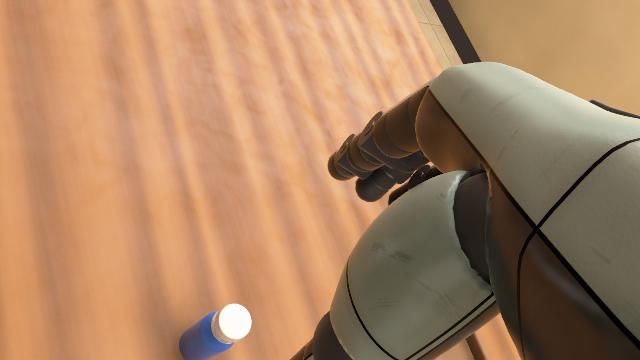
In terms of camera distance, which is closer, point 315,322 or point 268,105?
point 315,322

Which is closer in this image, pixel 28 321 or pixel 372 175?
pixel 372 175

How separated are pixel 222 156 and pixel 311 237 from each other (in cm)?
11.0

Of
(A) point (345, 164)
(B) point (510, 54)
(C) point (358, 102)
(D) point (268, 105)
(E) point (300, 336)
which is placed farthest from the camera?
(B) point (510, 54)

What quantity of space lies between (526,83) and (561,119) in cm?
2.6

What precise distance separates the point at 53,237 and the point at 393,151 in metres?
0.270

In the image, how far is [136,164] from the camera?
39.0 cm

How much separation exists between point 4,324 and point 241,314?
0.472 ft

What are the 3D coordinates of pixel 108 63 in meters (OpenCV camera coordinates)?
(-0.183, -0.101, 0.419)

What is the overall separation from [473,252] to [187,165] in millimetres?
358

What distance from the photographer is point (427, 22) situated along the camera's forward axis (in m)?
2.428

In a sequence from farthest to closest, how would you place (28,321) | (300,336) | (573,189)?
(300,336) → (28,321) → (573,189)

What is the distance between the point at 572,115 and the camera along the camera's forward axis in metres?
0.082

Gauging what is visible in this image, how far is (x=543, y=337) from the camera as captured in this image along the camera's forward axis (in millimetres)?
66

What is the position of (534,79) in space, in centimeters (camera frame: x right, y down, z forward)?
(4.9, -2.3, 11.0)

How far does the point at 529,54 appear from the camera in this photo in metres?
2.340

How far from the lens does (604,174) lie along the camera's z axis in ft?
0.214

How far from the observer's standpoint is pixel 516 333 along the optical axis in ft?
0.241

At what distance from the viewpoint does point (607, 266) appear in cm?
5.8

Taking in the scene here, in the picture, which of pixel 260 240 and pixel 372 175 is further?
pixel 260 240

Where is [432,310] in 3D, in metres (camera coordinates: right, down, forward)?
(0.021, 0.024, 0.090)

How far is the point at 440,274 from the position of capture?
87mm

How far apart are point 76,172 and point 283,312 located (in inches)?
7.61
